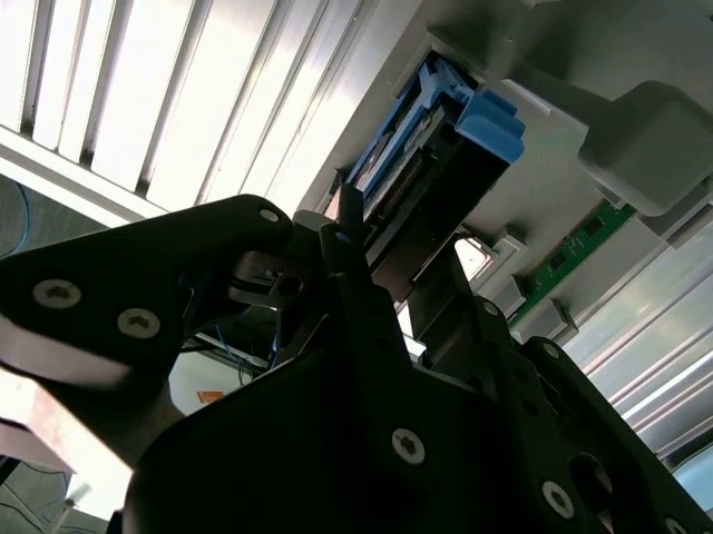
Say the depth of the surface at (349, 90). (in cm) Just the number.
25.1
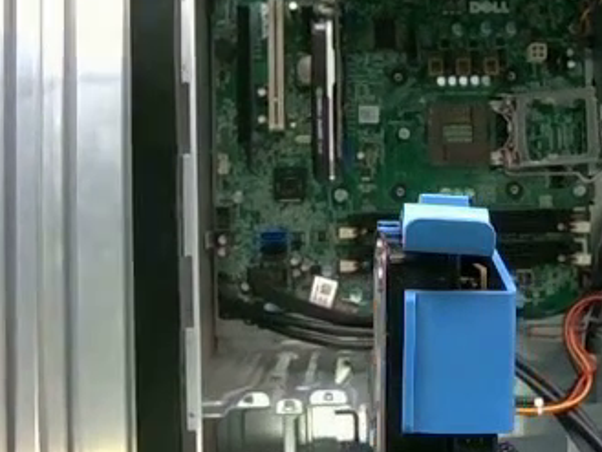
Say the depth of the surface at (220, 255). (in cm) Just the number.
47.0
